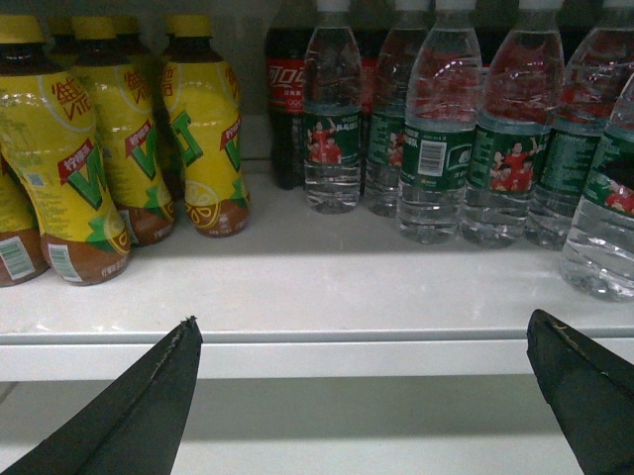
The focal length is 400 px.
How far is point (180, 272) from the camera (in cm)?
36.3
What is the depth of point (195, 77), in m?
0.33
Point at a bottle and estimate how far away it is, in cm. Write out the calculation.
Position in the image: (522, 83)
Edges: (479, 113), (549, 130)
Apparent size = √((549 - 479)² + (130 - 113)²) = 72 px
Physical size ≈ 5.9 cm
Distance from the camera = focal length × physical size / apparent size = 400 × 5.9 / 72 = 32.8 cm
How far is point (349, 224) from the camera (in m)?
0.45
